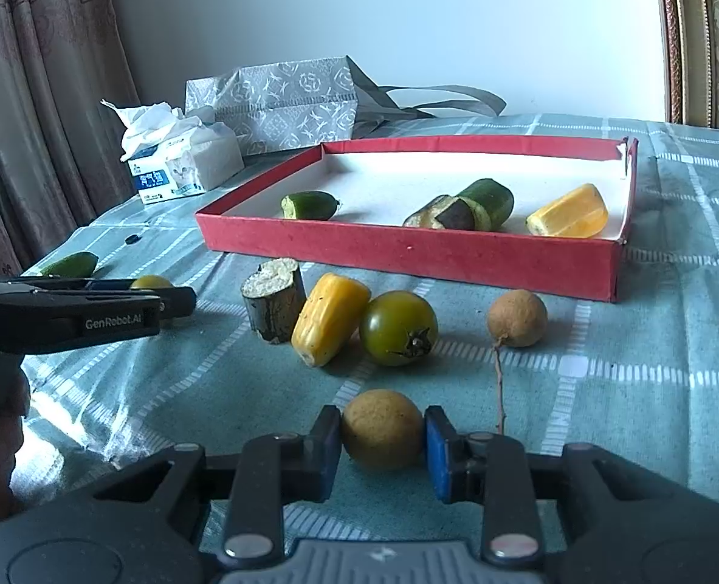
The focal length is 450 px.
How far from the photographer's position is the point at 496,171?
381mm

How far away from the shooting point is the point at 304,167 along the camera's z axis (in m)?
0.459

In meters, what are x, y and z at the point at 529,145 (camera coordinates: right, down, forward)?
(0.147, -0.129, 0.362)

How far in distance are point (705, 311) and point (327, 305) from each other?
0.190 meters

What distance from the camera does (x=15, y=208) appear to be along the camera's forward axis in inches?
30.57

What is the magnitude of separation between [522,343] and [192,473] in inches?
6.13

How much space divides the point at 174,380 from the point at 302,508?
121mm

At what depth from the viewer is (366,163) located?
0.457 metres

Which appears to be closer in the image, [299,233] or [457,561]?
[457,561]

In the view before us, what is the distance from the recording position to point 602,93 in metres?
0.623

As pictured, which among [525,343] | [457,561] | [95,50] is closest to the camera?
[457,561]

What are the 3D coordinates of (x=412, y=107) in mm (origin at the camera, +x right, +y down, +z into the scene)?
(76, -274, 630)

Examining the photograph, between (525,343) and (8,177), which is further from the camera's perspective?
(8,177)

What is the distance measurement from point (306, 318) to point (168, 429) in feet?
0.290

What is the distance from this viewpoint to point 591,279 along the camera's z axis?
0.664ft

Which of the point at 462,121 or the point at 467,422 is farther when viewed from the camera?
the point at 462,121

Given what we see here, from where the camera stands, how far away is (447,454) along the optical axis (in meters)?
0.094

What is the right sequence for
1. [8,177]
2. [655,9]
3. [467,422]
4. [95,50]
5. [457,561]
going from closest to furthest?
[457,561] → [467,422] → [655,9] → [8,177] → [95,50]

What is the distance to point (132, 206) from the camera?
60.1 centimetres

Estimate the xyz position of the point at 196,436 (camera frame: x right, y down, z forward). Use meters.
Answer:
(-0.076, 0.066, 0.192)

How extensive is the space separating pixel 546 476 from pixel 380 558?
1.73 inches

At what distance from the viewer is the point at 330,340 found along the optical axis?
0.197 metres

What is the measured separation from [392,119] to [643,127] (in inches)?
14.36
